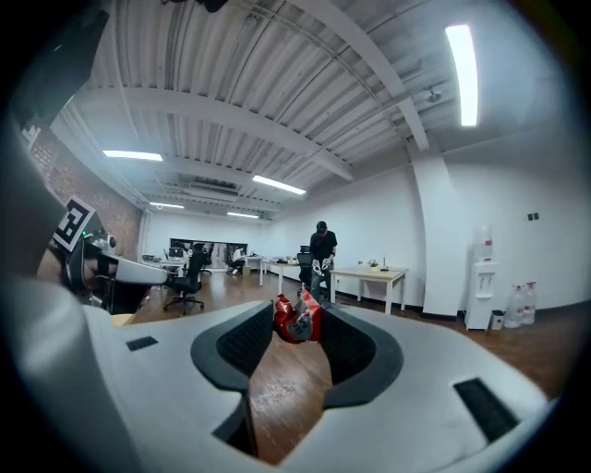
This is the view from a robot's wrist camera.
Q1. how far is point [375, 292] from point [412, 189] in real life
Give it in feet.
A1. 6.7 feet

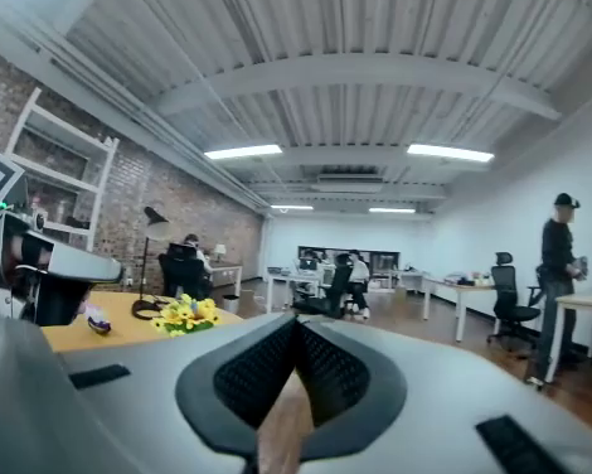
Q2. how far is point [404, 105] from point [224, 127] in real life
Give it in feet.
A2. 9.2 feet

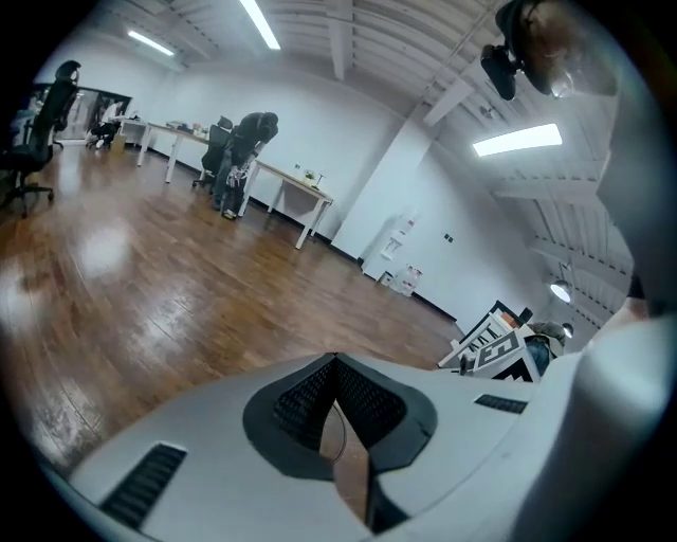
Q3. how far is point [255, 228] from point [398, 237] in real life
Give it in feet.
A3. 6.7 feet

